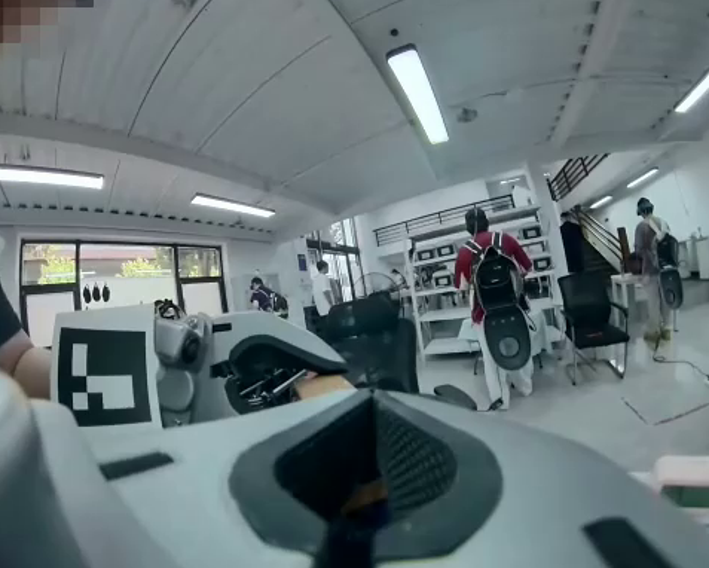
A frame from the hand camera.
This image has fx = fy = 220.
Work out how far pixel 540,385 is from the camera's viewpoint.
163.4 centimeters.

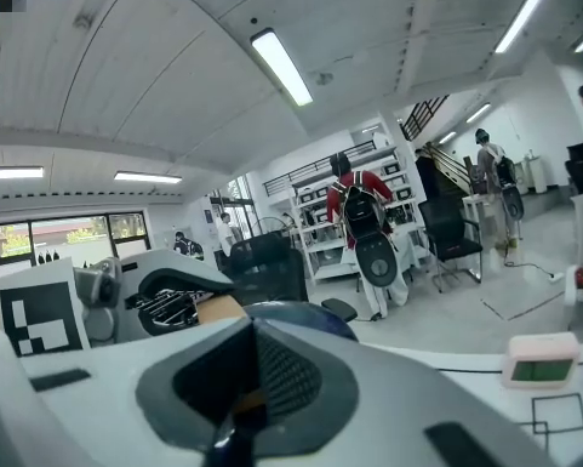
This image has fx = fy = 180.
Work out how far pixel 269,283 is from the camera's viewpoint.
105.0 centimeters.

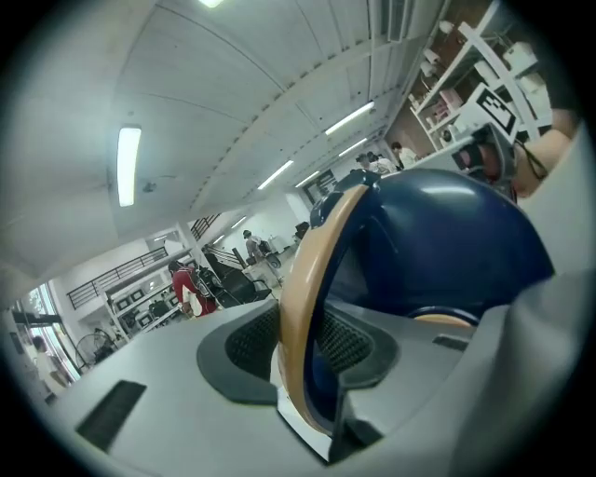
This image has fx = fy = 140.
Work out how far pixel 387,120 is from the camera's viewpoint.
370.3 centimeters.

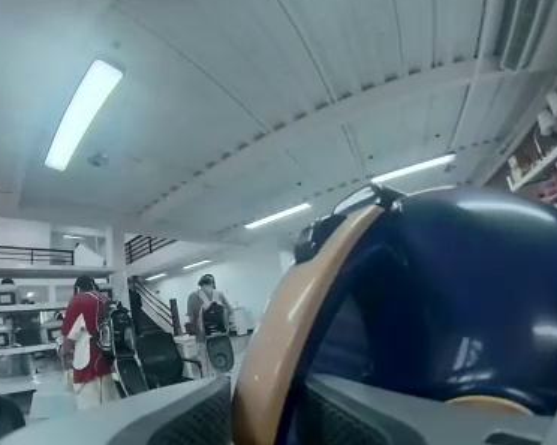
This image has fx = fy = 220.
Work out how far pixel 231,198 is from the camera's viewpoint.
370.4 centimeters.

